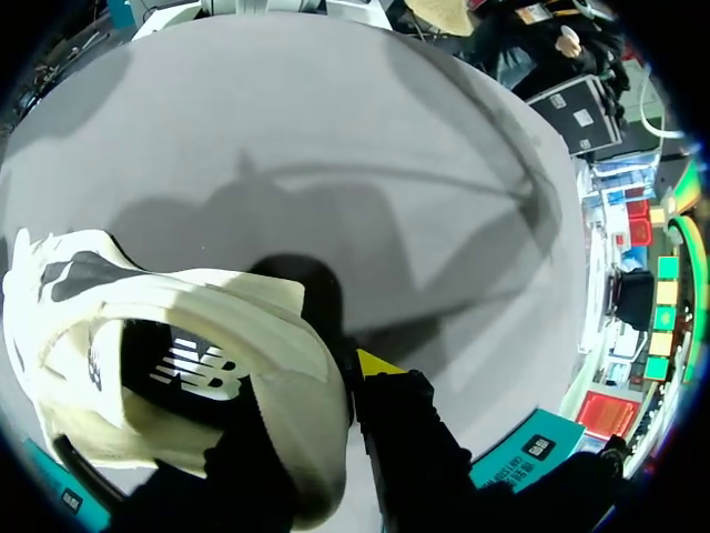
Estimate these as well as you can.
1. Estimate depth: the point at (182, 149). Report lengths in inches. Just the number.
4.9
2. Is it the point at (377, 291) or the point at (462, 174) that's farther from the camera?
point at (462, 174)
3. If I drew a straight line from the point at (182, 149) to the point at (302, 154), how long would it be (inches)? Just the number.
3.6
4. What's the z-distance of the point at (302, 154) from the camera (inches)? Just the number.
6.0
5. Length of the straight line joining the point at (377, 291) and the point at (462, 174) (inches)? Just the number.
5.7
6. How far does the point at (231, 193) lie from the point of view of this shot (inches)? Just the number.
5.4
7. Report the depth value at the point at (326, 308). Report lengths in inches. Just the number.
6.2
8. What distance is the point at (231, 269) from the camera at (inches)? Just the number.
5.5
